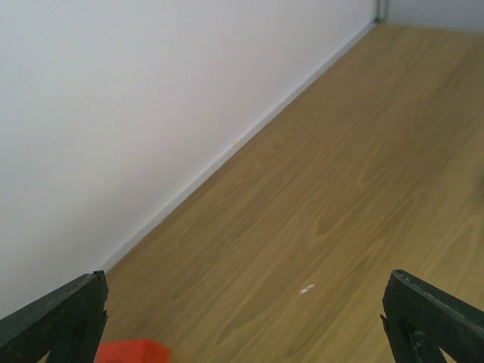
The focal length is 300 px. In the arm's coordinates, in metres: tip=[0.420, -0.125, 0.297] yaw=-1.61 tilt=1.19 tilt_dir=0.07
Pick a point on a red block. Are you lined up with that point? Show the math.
Red block: at (144, 351)
Spot straight below the gripper: below the image
Gap right in the image ≈ -0.174 m
Gap up in the image ≈ 0.041 m
Image right, in the arm's axes = (cos(yaw), sin(yaw)) = (cos(-1.61), sin(-1.61)) = (-0.039, -0.999)
Image up, in the arm's axes = (-sin(yaw), cos(yaw)) = (0.999, -0.039)
Move = gap right × image right + gap up × image up = -0.174 × (-0.039, -0.999) + 0.041 × (0.999, -0.039) = (0.048, 0.172) m
Target = tip + move = (0.420, -0.125) + (0.048, 0.172) = (0.468, 0.047) m
Distance to move = √(0.048² + 0.172²) = 0.179 m
Lined up (within 0.02 m)? 0.179 ≥ 0.02, so no
